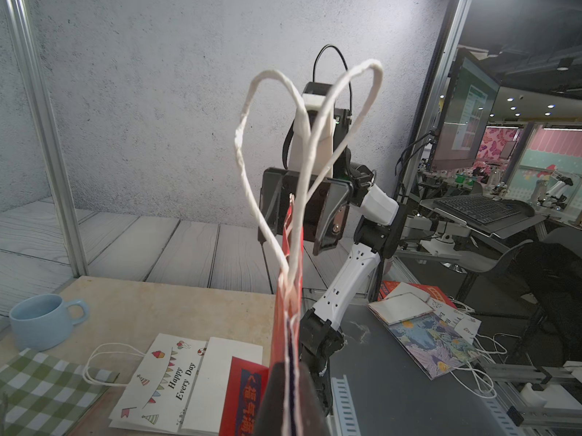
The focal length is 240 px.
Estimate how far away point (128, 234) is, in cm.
77.6
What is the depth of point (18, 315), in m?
0.531
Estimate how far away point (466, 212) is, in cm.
58.8
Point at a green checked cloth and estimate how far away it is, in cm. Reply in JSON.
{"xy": [52, 397], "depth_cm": 46.0}
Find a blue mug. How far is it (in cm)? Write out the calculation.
Pixel: (42, 323)
Endpoints: (45, 294), (55, 345)
Apparent size = √((55 - 45)² + (345 - 294)²) = 52 px
Real size ≈ 11.3 cm
Distance = focal length × real size / apparent size = 240 × 11.3 / 52 = 52.2 cm
